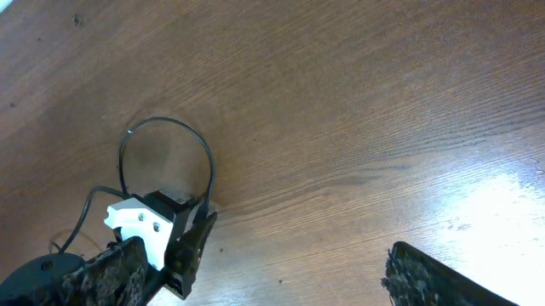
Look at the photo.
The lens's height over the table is 0.325 metres.
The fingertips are 0.244 metres off the table.
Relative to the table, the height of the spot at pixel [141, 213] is 0.127 metres.
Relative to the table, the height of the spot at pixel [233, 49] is 0.000 metres.
